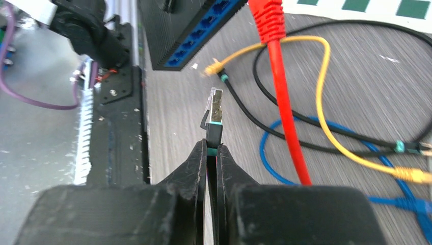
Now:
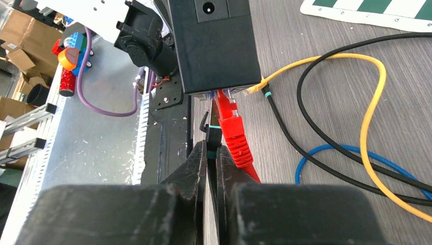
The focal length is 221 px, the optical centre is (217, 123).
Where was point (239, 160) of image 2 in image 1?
moved
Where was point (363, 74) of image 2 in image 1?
[307, 54]
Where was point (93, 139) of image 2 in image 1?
[17, 147]
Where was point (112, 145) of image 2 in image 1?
[45, 150]
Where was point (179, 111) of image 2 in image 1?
[129, 103]
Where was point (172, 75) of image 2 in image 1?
[120, 67]
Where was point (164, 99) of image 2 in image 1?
[112, 92]
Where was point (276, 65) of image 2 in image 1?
[230, 52]
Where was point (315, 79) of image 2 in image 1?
[267, 61]
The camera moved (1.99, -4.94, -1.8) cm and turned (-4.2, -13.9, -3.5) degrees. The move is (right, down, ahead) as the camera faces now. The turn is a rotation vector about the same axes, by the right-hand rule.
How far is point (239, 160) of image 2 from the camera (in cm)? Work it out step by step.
Same point in image 1: it moved, so can't triangulate
Estimated depth ≈ 9.9 cm
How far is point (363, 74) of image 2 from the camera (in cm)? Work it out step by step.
Same point in image 1: (307, 54)
Lens distortion: small
Corrected for the turn = (307, 54) rotated by (4.2, 13.9, 3.5) degrees = (387, 32)
Shift in y = 32 - 74 = -42 px
Pixels from centre = 32 - 123 = -91 px
Depth = (focal length · move down - pixels from centre · move ahead) / shift = (221 · (-4.94) - (-91) · (-1.8)) / (-42) = (-1091.74 - 163.8) / (-42) = -1255.54 / (-42) = 29.9 cm
